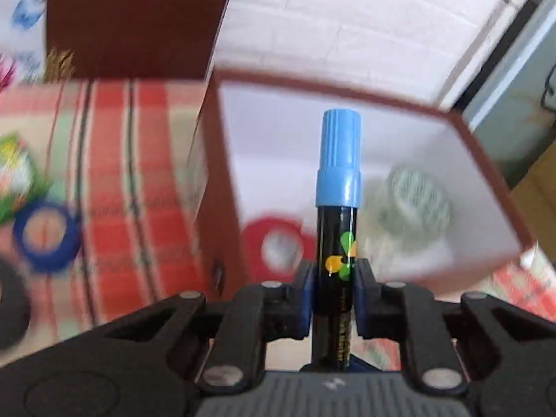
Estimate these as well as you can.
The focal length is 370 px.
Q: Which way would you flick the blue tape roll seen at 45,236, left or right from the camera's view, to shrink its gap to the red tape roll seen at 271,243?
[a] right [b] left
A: [a]
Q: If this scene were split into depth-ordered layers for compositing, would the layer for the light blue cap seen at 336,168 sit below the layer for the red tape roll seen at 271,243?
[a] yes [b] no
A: [b]
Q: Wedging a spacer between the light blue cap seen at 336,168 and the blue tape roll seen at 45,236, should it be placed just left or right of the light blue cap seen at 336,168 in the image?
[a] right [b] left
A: [b]
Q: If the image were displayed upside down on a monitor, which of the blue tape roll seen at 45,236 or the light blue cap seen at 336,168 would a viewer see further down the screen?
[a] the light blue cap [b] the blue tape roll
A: [a]
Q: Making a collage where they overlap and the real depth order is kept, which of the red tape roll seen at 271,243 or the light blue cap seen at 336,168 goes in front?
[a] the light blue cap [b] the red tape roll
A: [a]
